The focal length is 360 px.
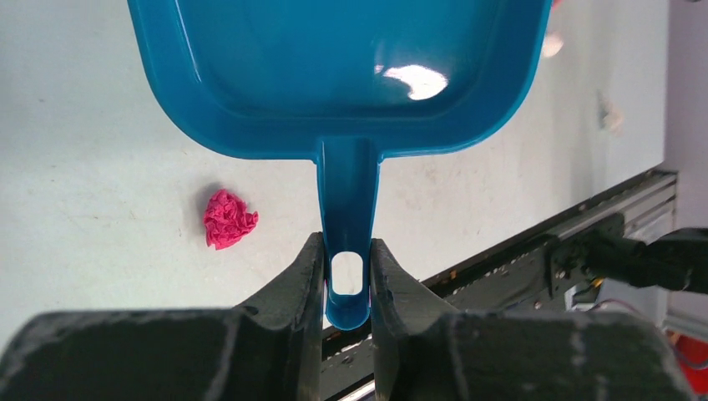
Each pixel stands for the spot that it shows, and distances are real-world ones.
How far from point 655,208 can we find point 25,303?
0.85 meters

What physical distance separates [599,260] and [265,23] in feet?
1.77

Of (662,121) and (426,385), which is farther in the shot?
(662,121)

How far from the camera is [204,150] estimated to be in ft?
0.82

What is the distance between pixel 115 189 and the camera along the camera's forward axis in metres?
0.23

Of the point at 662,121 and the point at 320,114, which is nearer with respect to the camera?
the point at 320,114

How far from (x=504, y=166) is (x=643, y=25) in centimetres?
37.1

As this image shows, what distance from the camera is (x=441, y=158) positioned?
36.3cm

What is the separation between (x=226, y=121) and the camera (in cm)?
12.0

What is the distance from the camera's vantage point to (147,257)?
0.24 m

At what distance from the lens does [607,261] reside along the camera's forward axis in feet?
1.57

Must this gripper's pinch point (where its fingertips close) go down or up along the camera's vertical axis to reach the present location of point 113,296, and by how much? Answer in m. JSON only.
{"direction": "down", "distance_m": 0.044}

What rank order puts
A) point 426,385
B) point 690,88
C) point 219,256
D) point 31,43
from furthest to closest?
1. point 690,88
2. point 219,256
3. point 31,43
4. point 426,385

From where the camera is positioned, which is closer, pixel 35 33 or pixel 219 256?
pixel 35 33

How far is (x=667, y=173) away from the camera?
662 mm

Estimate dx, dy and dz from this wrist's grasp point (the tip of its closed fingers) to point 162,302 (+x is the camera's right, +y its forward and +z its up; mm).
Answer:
(-132, 97, -51)

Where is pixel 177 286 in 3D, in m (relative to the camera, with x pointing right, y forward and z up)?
(-0.125, 0.251, -0.059)

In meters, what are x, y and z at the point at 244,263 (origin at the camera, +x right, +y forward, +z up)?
(-0.085, 0.273, -0.047)

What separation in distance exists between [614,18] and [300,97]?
22.67 inches

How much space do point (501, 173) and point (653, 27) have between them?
40.8 cm

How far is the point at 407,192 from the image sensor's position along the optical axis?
0.35 meters

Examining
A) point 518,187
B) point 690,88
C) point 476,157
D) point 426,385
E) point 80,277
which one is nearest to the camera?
point 426,385

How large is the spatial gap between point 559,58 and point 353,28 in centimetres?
43.2

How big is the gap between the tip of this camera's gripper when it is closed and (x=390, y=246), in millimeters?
198

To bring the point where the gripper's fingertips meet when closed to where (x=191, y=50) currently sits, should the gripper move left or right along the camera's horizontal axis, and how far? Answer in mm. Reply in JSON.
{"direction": "left", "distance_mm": 51}

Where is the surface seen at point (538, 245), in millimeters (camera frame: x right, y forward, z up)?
(239, 467, -56)

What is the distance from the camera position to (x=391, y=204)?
1.110ft
